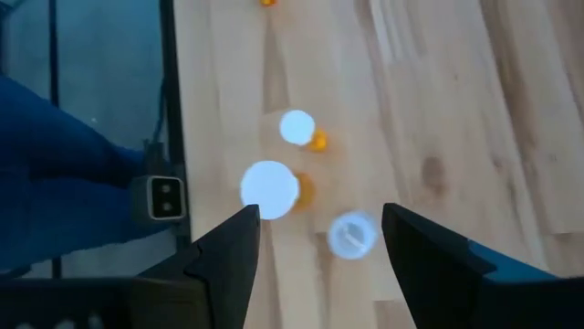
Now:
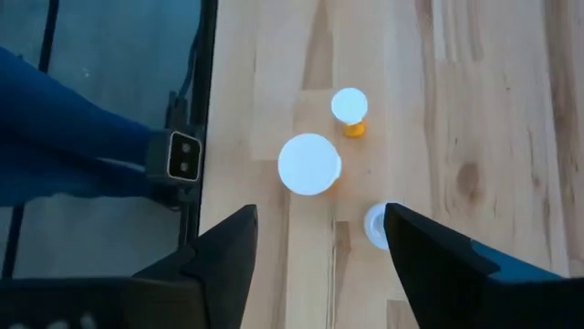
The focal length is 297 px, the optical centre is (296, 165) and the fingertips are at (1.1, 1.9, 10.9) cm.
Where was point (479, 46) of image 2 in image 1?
[422, 39]
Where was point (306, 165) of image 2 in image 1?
[265, 191]
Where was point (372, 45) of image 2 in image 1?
[321, 59]
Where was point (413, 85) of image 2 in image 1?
[366, 91]
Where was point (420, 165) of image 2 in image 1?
[383, 168]
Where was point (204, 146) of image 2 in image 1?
[186, 183]
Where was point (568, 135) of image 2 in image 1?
[521, 111]
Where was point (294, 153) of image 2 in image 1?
[254, 182]
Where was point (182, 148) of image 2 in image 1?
[162, 190]
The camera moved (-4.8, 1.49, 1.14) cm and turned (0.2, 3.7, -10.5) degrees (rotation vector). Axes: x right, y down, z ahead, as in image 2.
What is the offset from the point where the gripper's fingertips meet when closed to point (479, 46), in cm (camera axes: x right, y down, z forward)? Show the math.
In image 1: (422, 39)
Lens distortion: small
Corrected for the turn = (422, 39) rotated by (-0.2, -3.7, 10.5) degrees = (420, 66)
Shift in x = 420 - 479 = -59 px
Pixels from centre = 420 - 296 = 124 px
Depth = (focal length · move right - pixels from centre · move ahead) / shift = (297 · (-4.8) - 124 · 1.14) / (-59) = (-1425.6 - 141.36) / (-59) = -1566.96 / (-59) = 26.6 cm
Right of the camera ≈ 16.6 cm
Down from the camera ≈ -10.8 cm
From the fingertips = (right, down, depth) - fingertips = (16.6, -10.8, 26.6) - (1.1, 1.9, 10.9) = (15.5, -12.7, 15.7) cm
Between the fingers? no
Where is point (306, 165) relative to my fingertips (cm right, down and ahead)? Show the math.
In image 1: (265, 191)
Lens distortion: small
Corrected for the turn = (265, 191) rotated by (-0.2, -3.7, 10.5) degrees = (241, 184)
Shift in x = 241 - 306 = -65 px
Pixels from centre = 241 - 296 = -55 px
Depth = (focal length · move right - pixels from centre · move ahead) / shift = (297 · (-4.8) - (-55) · 1.14) / (-65) = (-1425.6 - (-62.7)) / (-65) = -1362.9 / (-65) = 21.0 cm
Right of the camera = (x - centre x) · depth / focal length = (306 - 296) · 21.0 / 297 = 0.7 cm
Down from the camera = (y - centre y) · depth / focal length = (165 - 165) · 21.0 / 297 = 0.0 cm
From the fingertips = (right, down, depth) - fingertips = (0.7, 0.0, 21.0) - (1.1, 1.9, 10.9) = (-0.4, -1.9, 10.1) cm
Between the fingers? no
